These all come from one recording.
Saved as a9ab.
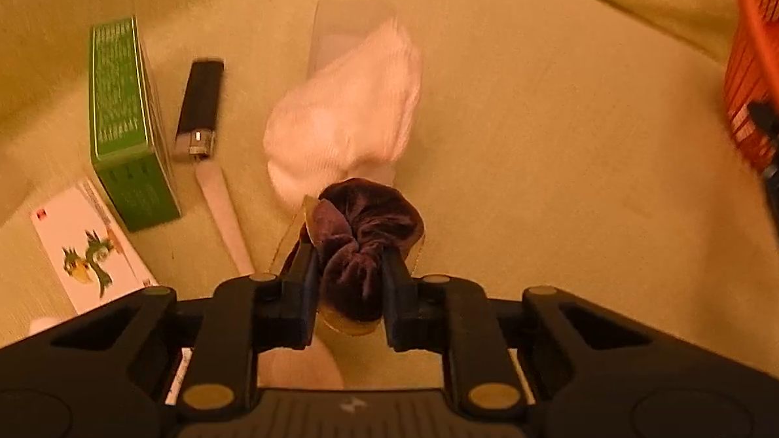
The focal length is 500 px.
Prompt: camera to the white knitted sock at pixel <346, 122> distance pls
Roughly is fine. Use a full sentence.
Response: The depth at the white knitted sock at pixel <346, 122> is 9 inches.

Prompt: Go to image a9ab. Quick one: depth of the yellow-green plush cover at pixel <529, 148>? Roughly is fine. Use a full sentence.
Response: The camera sees the yellow-green plush cover at pixel <529, 148> at a depth of 11 inches.

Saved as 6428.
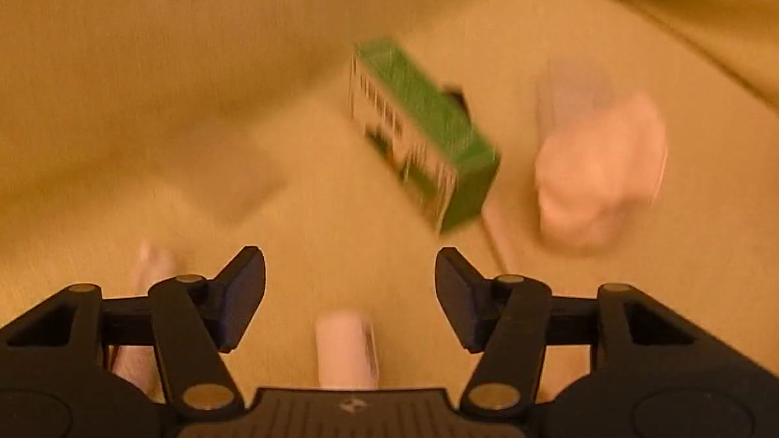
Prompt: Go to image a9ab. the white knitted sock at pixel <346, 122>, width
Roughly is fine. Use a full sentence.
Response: Edge to edge, the white knitted sock at pixel <346, 122> spans 3 inches.

